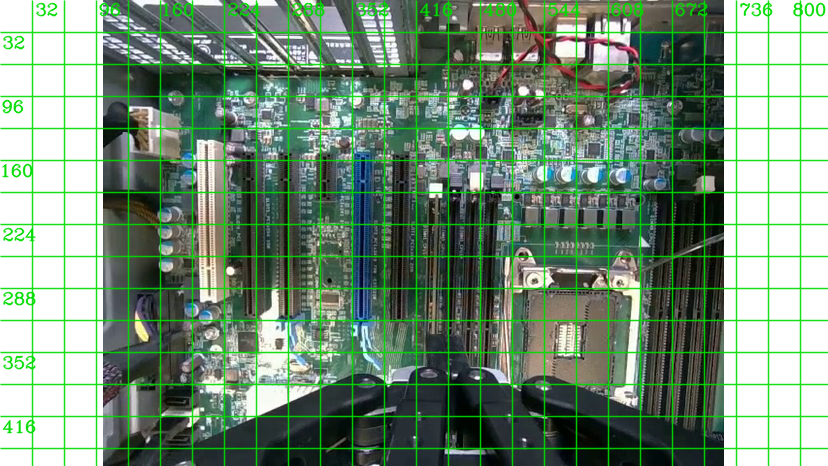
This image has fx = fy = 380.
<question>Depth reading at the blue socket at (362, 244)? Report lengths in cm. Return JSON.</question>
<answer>{"value_cm": 20.6}</answer>
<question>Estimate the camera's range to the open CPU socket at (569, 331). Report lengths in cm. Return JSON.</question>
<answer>{"value_cm": 21.1}</answer>
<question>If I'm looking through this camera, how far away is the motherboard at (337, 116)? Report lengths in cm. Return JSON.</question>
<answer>{"value_cm": 20.6}</answer>
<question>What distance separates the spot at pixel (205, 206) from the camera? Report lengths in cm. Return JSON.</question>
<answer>{"value_cm": 19.6}</answer>
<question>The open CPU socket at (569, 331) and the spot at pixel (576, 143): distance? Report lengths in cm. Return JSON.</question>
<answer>{"value_cm": 10.3}</answer>
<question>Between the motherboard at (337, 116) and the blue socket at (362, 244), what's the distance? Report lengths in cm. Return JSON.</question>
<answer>{"value_cm": 7.0}</answer>
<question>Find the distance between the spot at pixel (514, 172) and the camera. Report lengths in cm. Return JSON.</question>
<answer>{"value_cm": 20.6}</answer>
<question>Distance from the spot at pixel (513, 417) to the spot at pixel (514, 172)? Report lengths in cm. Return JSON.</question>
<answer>{"value_cm": 14.5}</answer>
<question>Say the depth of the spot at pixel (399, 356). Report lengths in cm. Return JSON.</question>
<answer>{"value_cm": 21.6}</answer>
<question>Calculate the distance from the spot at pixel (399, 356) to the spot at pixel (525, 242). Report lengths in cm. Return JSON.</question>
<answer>{"value_cm": 9.5}</answer>
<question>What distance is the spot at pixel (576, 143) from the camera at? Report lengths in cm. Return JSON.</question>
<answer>{"value_cm": 20.4}</answer>
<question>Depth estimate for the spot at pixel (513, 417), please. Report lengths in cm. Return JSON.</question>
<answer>{"value_cm": 8.7}</answer>
